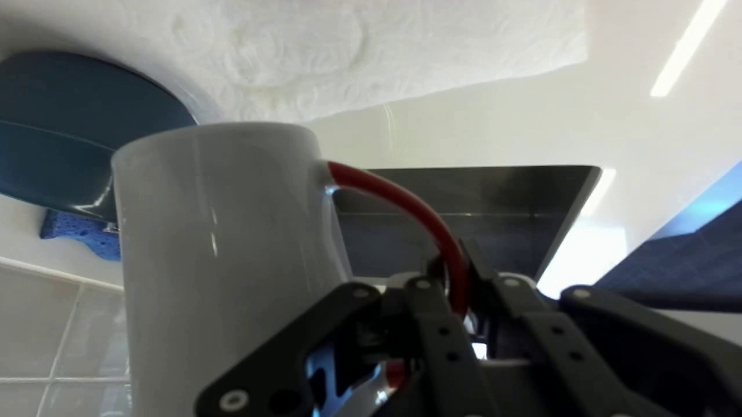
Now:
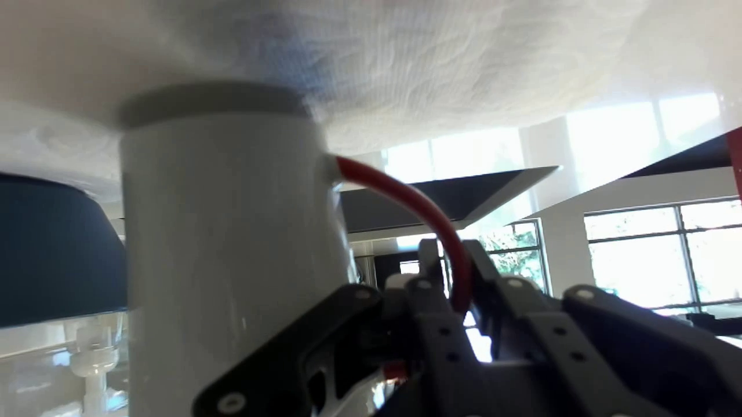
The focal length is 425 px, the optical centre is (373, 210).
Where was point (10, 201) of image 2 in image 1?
[147, 93]
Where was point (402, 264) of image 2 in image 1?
hidden
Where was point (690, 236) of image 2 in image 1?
out of view
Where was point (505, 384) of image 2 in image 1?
on the gripper
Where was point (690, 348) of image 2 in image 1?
on the gripper
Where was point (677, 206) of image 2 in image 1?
out of view
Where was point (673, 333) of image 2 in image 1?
on the gripper
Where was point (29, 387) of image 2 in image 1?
[113, 319]
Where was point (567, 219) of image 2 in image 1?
hidden
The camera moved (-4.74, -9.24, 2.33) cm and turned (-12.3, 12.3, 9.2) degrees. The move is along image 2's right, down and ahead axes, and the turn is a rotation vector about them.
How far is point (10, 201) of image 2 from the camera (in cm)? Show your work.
In image 1: (147, 93)
Lens distortion: small
Corrected for the turn = (147, 93) rotated by (12.3, -12.3, -9.2) degrees = (-46, 14)
Shift in y = 14 - 201 = -187 px
Pixels from centre = 14 - 210 = -196 px
Depth = (focal length * move down - pixels from centre * move ahead) / shift = (425 * (-9.24) - (-196) * 2.33) / (-187) = (-3927 - (-456.68)) / (-187) = -3470.32 / (-187) = 18.6 cm
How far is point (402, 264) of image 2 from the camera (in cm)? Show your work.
In image 1: hidden, so can't triangulate
Depth ~ 171.7 cm
